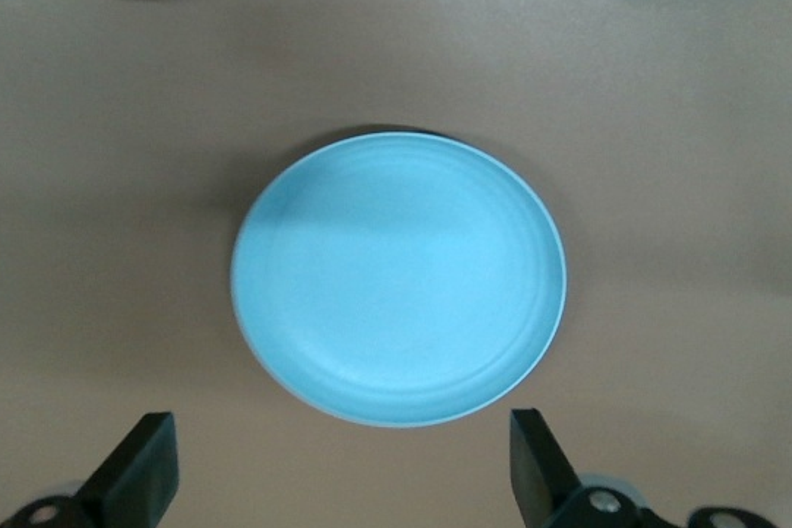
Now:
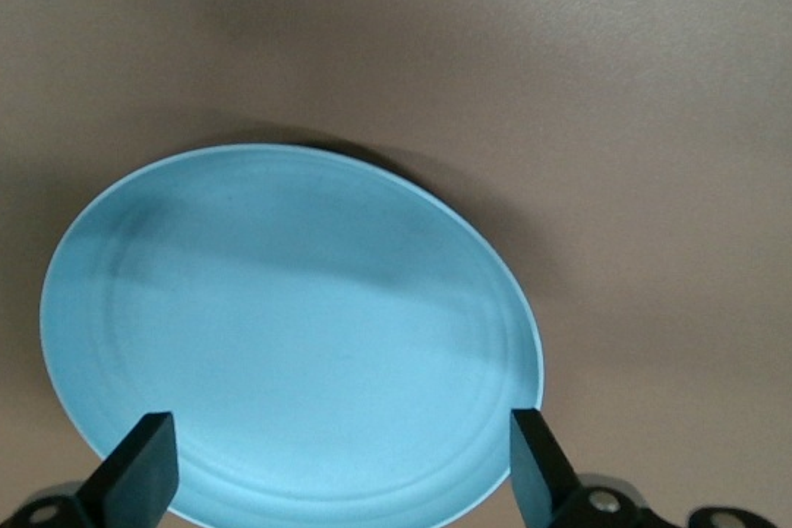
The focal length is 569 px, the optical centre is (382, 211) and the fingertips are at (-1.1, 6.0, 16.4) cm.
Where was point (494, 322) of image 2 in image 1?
[530, 243]
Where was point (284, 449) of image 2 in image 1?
[391, 357]
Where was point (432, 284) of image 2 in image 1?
[488, 221]
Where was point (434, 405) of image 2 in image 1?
[493, 310]
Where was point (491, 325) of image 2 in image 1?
[528, 245]
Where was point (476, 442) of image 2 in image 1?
[523, 332]
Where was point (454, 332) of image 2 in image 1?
[504, 253]
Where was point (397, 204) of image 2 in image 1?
[462, 167]
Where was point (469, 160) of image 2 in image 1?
[502, 135]
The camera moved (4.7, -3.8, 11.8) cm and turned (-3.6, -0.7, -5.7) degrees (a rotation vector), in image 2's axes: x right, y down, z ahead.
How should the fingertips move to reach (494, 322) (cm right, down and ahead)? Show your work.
Same point in image 1: (530, 243)
Lens distortion: small
Corrected for the turn = (530, 243) rotated by (3.6, 0.7, 5.7) degrees = (535, 222)
Shift in y = 222 - 322 = -100 px
Pixels from centre = 222 - 211 = 11 px
Depth = (focal length * move down - pixels from centre * move ahead) / shift = (569 * (-3.8) - 11 * 11.8) / (-100) = (-2162.2 - 129.8) / (-100) = -2292 / (-100) = 22.9 cm
Right of the camera = (x - centre x) * depth / focal length = (494 - 382) * 22.9 / 569 = 4.5 cm
Down from the camera = (y - centre y) * depth / focal length = (322 - 211) * 22.9 / 569 = 4.5 cm
From the fingertips = (right, down, depth) - fingertips = (4.5, 4.5, 22.9) - (-1.1, 6.0, 16.4) = (5.6, -1.5, 6.5) cm
If I closed now, would that point be between the fingertips? no
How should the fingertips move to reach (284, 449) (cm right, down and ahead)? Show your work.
Same point in image 1: (391, 357)
Lens distortion: small
Corrected for the turn = (391, 357) rotated by (3.6, 0.7, 5.7) degrees = (385, 320)
Shift in y = 320 - 449 = -129 px
Pixels from centre = 320 - 211 = 109 px
Depth = (focal length * move down - pixels from centre * move ahead) / shift = (569 * (-3.8) - 109 * 11.8) / (-129) = (-2162.2 - 1286.2) / (-129) = -3448.4 / (-129) = 26.7 cm
Right of the camera = (x - centre x) * depth / focal length = (284 - 382) * 26.7 / 569 = -4.6 cm
Down from the camera = (y - centre y) * depth / focal length = (449 - 211) * 26.7 / 569 = 11.2 cm
From the fingertips = (right, down, depth) - fingertips = (-4.6, 11.2, 26.7) - (-1.1, 6.0, 16.4) = (-3.5, 5.2, 10.3) cm
If I closed now, would that point be between the fingertips? no
